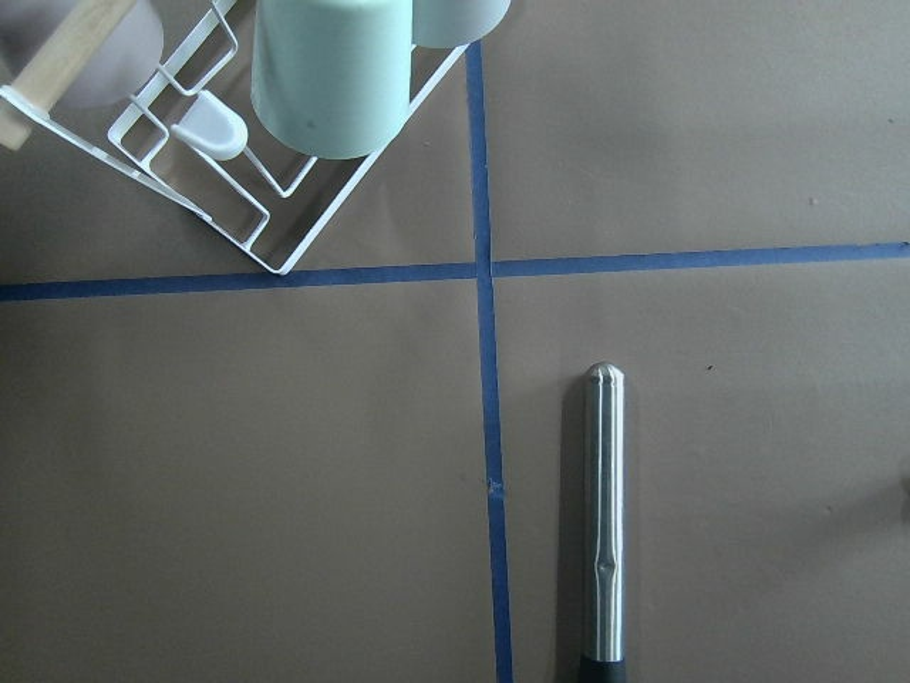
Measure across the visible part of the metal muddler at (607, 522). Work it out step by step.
True size ≈ 2.1 cm
Edges: (586, 522), (622, 522)
Apparent size = 622 - 586 = 36 px
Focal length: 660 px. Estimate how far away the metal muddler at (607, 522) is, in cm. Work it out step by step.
Depth = focal length × true size / apparent size = 660 × 2.1 / 36 = 38.5 cm
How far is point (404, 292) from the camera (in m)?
0.40
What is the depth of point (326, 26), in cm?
25.3
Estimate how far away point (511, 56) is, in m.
0.41
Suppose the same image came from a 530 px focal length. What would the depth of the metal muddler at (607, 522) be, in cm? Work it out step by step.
Depth = focal length × true size / apparent size = 530 × 2.1 / 36 = 30.9 cm
